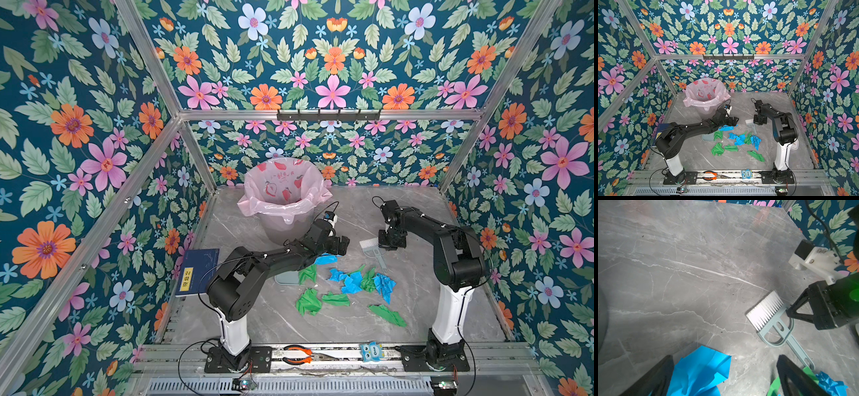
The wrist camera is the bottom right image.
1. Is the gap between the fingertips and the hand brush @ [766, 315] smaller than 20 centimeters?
yes
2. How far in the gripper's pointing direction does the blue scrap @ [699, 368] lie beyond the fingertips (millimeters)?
The blue scrap @ [699, 368] is 39 millimeters ahead.
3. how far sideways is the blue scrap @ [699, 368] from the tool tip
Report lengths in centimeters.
3.7 centimeters to the left, roughly.
